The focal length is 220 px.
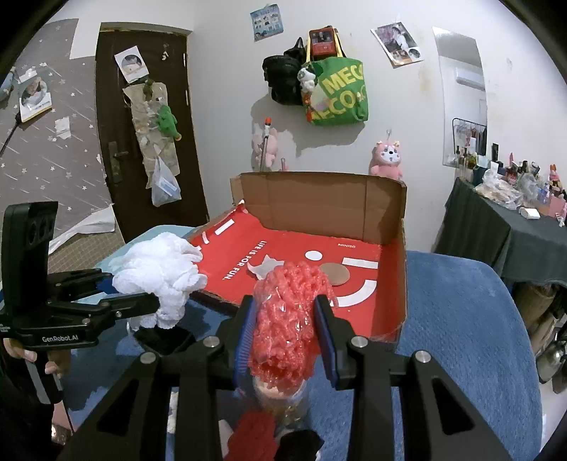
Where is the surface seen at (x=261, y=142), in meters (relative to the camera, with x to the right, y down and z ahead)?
(-0.138, -0.643, 1.229)

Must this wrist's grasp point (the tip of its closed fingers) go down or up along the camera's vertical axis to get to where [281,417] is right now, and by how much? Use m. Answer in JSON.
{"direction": "down", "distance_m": 0.112}

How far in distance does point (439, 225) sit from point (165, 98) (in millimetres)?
2008

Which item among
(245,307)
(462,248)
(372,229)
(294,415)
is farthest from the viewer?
(462,248)

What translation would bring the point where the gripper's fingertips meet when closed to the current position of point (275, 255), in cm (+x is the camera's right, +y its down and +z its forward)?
(-1.7, -1.8, 28.7)

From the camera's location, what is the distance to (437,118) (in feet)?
2.631

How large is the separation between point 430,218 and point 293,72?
44.49 inches

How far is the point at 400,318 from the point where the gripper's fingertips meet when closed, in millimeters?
136

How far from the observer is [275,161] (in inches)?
52.83

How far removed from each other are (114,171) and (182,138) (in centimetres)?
62.2

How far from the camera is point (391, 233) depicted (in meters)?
0.392

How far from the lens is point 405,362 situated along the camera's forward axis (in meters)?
0.065

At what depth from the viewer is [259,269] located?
356 mm

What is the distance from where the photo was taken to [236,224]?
0.480 m

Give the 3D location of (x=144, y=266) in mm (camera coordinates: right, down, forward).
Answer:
(-113, 16, 149)

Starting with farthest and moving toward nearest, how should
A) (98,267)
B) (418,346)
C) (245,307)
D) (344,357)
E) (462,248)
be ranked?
(462,248) → (98,267) → (418,346) → (245,307) → (344,357)

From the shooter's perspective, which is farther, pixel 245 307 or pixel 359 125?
pixel 359 125

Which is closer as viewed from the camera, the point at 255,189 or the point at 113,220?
the point at 255,189

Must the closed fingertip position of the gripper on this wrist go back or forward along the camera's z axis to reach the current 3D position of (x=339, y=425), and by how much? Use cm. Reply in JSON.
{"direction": "forward", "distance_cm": 2.2}

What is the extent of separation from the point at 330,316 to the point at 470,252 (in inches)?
40.38

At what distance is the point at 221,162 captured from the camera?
1.522 m

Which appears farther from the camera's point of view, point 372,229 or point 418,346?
point 372,229

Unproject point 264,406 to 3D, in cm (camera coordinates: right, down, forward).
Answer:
(-1.6, 13.0, 14.1)

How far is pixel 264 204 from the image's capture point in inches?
19.27

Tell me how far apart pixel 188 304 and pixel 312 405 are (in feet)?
0.785

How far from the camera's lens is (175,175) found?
4.595 ft

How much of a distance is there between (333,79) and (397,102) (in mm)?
375
